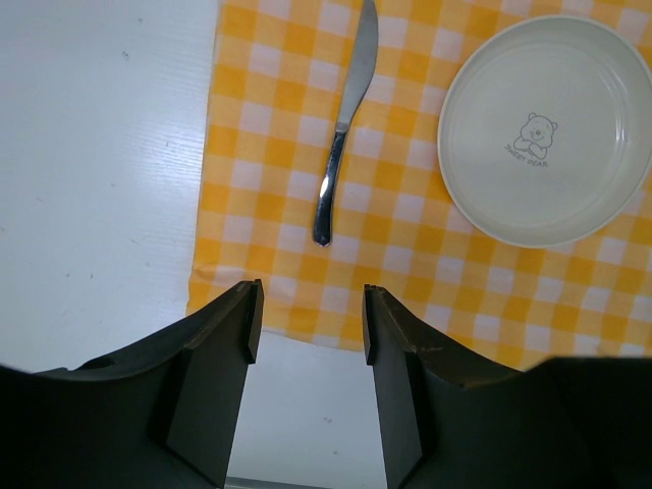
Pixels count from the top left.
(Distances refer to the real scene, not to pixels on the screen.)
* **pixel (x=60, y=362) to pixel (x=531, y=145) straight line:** 51 centimeters
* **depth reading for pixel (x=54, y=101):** 36 centimeters
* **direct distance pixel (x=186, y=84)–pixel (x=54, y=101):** 12 centimeters
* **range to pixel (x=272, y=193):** 37 centimeters
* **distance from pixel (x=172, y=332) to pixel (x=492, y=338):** 37 centimeters
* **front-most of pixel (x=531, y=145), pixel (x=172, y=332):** pixel (x=172, y=332)
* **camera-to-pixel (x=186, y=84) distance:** 36 centimeters
